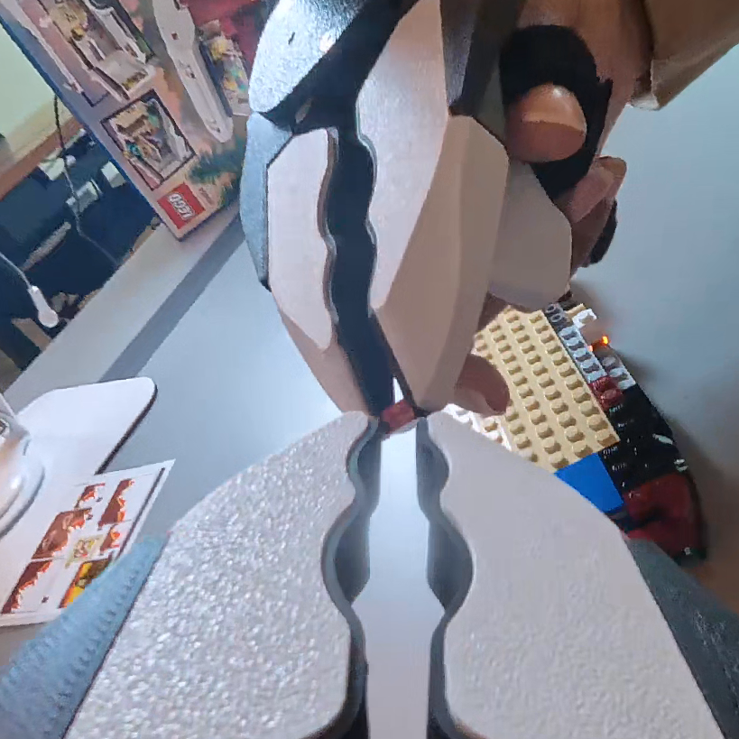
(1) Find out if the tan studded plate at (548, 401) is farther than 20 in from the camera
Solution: no
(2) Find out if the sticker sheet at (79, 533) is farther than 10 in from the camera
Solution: yes
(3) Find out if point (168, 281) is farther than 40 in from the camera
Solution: no
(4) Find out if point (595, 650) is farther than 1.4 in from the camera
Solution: yes
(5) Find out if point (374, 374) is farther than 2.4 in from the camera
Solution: yes
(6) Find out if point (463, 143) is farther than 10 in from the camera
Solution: no
